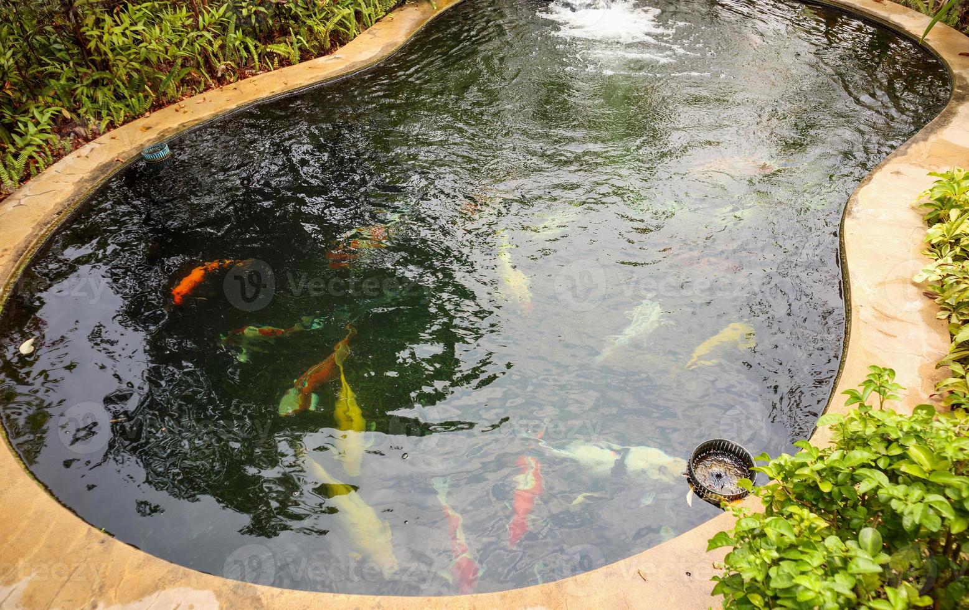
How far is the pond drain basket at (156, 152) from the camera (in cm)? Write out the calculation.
Endpoints: (142, 158), (169, 148)
Real size ≈ 34.1 cm
Apparent size = sqrt((169 - 142)^2 + (158 - 148)^2) = 29 px
Focal length ≈ 520 px
Distance from the camera = focal length * real size / apparent size = 520 * 34.1 / 29 = 611.4 cm
